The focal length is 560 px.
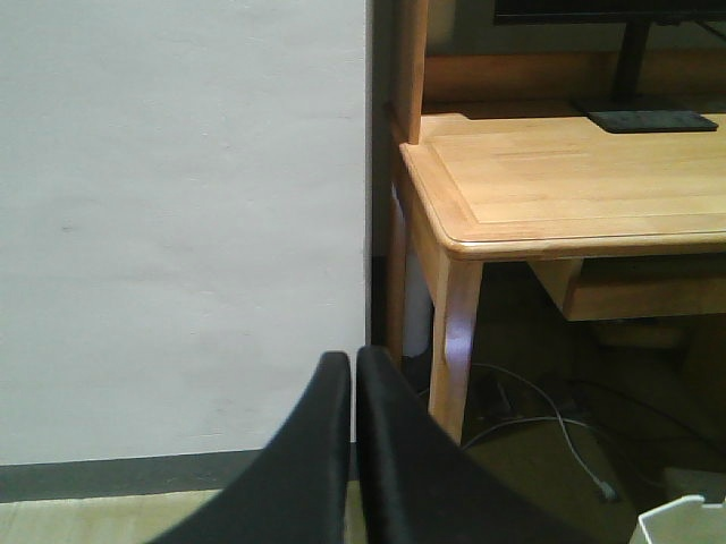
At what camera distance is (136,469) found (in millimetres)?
1122

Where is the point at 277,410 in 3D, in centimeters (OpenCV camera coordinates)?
(-14.5, 31.1, 107.7)

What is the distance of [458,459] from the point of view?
0.077 m

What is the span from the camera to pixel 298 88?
77.0cm

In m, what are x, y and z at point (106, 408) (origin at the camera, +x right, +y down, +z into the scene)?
(-0.454, 0.295, 1.039)

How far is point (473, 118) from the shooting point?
0.935 metres

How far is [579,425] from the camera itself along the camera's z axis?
132.9cm

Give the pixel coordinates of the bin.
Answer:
(686, 521)

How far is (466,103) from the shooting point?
39.69 inches

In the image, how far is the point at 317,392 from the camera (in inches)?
3.80

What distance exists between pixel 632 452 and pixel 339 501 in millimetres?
1415

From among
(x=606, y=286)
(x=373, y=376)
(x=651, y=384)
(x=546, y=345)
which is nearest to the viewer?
(x=373, y=376)

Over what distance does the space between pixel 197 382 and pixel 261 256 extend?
295mm

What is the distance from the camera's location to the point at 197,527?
0.199 ft

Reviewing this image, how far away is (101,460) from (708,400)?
137.5cm

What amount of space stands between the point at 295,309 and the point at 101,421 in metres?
0.440

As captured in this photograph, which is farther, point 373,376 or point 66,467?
point 66,467

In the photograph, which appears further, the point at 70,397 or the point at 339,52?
the point at 70,397
